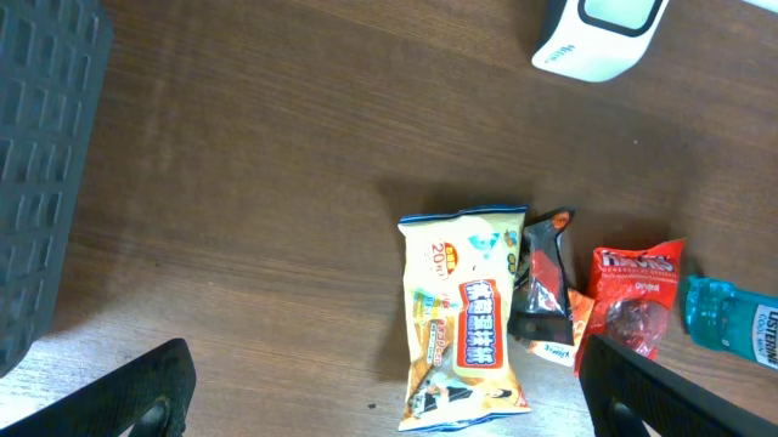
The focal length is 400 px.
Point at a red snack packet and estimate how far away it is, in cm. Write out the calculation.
Location: (633, 285)
Edges: (595, 302), (668, 314)
Apparent size = sqrt((668 - 595)^2 + (314 - 302)^2) = 74 px
True size ≈ 7.6 cm
Distance from the camera = focal length * true size / apparent size = 400 * 7.6 / 74 = 41.1 cm
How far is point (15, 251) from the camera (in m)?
0.29
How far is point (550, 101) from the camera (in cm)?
41.2
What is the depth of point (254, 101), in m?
0.37
